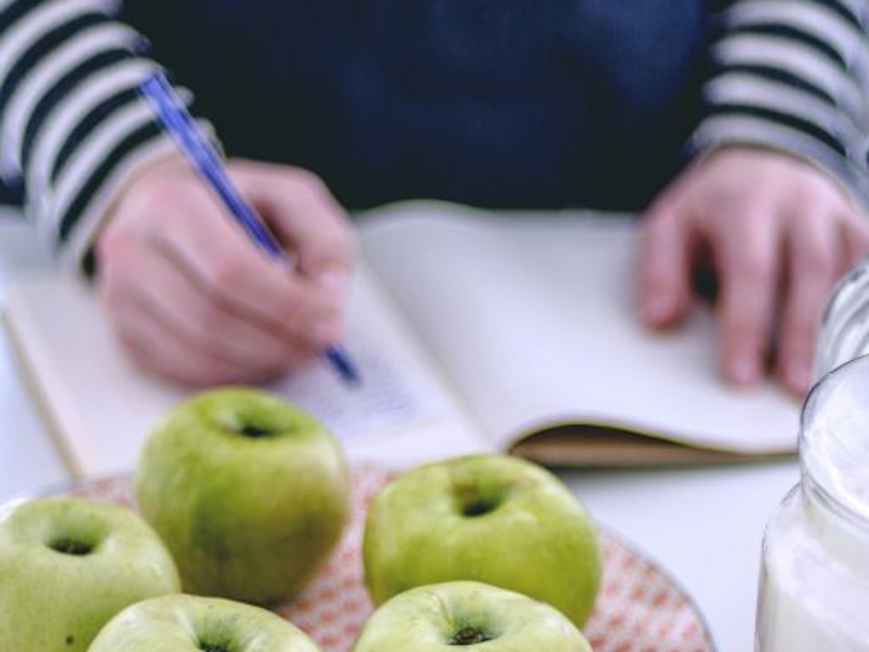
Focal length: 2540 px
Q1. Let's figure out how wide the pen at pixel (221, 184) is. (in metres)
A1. 0.007 m.

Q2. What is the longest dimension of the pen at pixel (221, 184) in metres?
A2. 0.137 m.

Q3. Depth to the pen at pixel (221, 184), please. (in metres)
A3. 0.956 m.

